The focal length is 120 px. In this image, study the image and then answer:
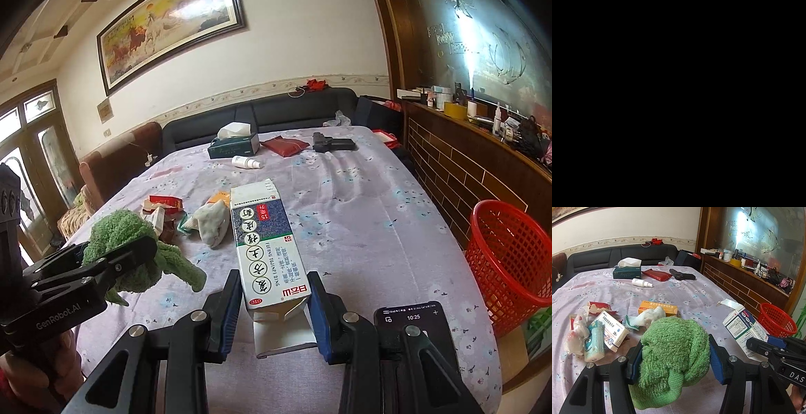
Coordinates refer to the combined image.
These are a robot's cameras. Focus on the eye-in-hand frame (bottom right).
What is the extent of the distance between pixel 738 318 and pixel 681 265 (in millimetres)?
1369

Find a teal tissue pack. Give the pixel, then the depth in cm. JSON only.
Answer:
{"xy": [594, 343], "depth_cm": 16.1}

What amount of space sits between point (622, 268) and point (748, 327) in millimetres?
566

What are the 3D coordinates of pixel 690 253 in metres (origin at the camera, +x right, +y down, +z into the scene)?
(0.178, -0.843, 1.559)

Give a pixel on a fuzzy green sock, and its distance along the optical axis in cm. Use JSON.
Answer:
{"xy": [674, 346], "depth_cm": 8.6}

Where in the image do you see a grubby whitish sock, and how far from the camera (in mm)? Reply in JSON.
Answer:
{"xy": [648, 317], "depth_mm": 241}

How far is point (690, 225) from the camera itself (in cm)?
151.9

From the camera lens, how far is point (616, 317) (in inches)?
11.26

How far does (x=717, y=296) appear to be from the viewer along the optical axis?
473mm

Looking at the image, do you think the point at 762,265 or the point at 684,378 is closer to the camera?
the point at 684,378

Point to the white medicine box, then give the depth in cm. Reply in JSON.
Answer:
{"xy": [743, 326], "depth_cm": 15.1}

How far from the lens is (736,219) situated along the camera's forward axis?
841 mm

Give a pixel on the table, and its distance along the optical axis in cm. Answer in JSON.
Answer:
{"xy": [682, 294], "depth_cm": 44.3}

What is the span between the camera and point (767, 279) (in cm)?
58.1

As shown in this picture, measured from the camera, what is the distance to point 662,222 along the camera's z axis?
137.9 centimetres

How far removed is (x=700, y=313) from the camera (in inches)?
13.97

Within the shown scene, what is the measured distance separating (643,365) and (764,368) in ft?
0.295

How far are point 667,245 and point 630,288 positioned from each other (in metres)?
1.397

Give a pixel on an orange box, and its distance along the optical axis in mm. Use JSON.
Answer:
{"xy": [669, 309], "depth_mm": 308}

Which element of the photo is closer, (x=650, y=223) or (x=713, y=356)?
(x=713, y=356)

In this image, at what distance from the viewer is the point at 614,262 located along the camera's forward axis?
4.184 feet

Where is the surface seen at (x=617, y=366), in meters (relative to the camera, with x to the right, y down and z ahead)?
(-0.043, 0.039, 0.064)

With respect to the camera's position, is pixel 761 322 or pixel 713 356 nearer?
pixel 713 356
